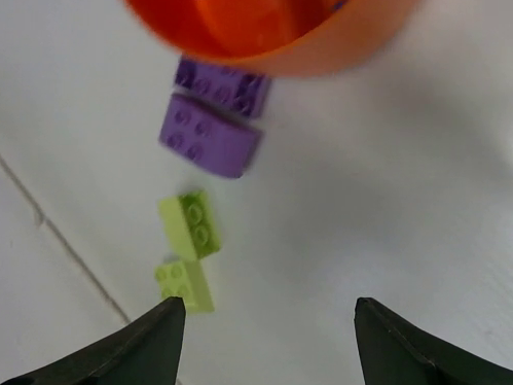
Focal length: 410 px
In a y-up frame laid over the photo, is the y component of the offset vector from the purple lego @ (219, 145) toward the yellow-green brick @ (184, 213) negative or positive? negative
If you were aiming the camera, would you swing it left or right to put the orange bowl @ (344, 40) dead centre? right
